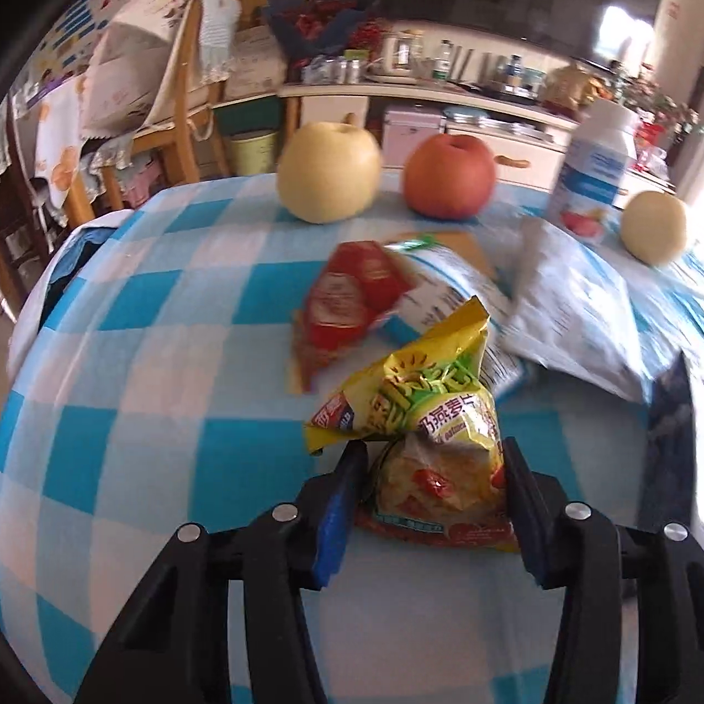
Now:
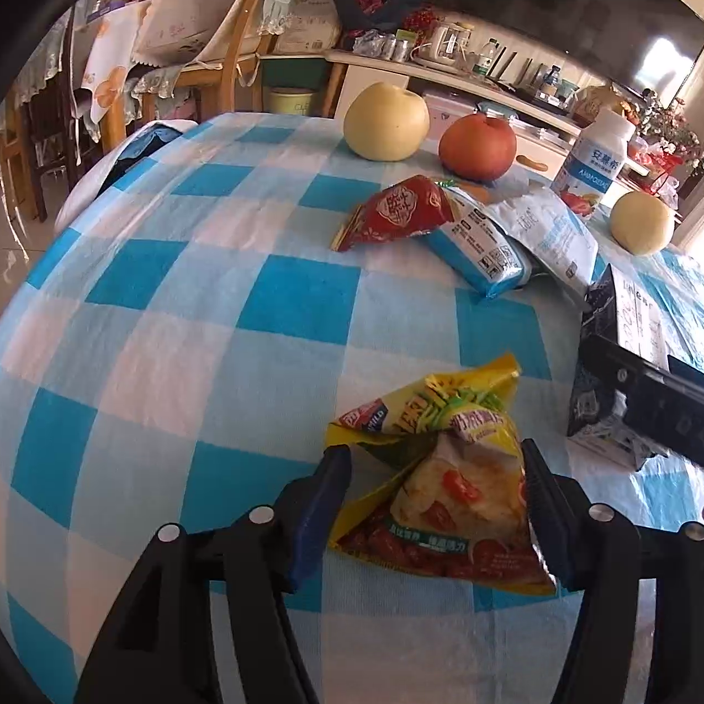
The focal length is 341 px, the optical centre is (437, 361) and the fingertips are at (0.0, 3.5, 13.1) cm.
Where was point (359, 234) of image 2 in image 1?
[306, 360]
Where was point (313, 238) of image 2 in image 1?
[258, 380]
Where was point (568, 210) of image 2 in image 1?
[580, 246]
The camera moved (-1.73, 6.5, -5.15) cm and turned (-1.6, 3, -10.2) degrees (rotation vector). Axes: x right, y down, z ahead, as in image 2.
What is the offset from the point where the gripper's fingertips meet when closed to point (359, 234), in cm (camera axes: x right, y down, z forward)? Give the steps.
Match in image 1: (306, 360)
Lens distortion: too large to triangulate
Depth by eye ≈ 18.8 cm
Right of the camera ≈ -4.6 cm
Down from the camera ≈ -7.5 cm
From the fingertips = (right, down, depth) − fingertips = (-4.6, -7.5, 18.8) − (0.0, 3.5, 13.1) = (-4.6, -11.0, 5.7) cm
Between the fingers? no
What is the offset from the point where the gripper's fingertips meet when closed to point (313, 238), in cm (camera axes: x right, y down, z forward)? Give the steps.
Match in image 1: (258, 380)
Lens distortion: too large to triangulate
Depth by eye ≈ 19.0 cm
Right of the camera ≈ -7.6 cm
Down from the camera ≈ -7.6 cm
From the fingertips = (right, down, depth) − fingertips = (-7.6, -7.6, 19.0) − (0.0, 3.5, 13.1) = (-7.6, -11.1, 5.9) cm
Between the fingers? no
